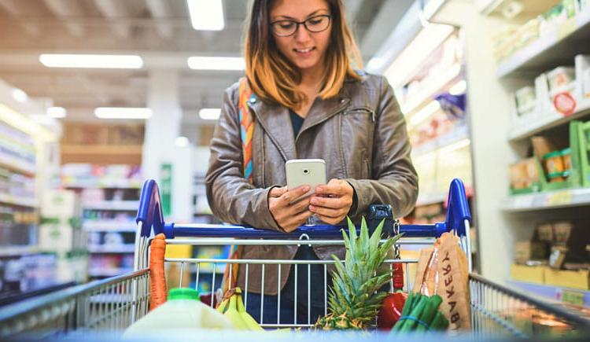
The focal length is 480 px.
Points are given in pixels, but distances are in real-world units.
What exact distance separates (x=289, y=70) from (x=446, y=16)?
1773 mm

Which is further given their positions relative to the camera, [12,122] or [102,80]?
[102,80]

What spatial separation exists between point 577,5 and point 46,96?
12837mm

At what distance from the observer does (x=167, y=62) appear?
8.78 metres

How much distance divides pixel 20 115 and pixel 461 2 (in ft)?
18.5

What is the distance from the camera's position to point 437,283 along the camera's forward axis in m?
0.89

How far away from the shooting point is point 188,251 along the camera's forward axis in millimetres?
6695

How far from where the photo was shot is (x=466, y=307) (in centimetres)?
81

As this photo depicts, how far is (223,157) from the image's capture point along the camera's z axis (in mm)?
1361

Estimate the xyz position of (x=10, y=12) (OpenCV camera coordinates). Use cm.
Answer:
(-444, -248, 753)

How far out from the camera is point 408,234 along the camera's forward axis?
119 cm

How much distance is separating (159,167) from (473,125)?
698 cm

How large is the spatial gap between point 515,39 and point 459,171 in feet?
3.32

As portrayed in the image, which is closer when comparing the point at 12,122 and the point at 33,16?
the point at 12,122

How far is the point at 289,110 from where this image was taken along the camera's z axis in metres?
1.41

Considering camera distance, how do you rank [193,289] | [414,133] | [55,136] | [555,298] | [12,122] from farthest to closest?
[55,136]
[12,122]
[414,133]
[555,298]
[193,289]

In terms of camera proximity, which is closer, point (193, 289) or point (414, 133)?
point (193, 289)

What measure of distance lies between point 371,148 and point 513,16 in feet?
6.37

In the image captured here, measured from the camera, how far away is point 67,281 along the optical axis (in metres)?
5.96

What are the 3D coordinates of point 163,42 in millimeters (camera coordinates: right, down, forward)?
(-2290, -2242, 8375)

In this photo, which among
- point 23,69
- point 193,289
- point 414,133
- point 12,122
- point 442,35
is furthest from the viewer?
point 23,69

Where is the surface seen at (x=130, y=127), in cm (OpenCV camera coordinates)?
(-476, -125, 1398)

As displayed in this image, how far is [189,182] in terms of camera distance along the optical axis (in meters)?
8.89
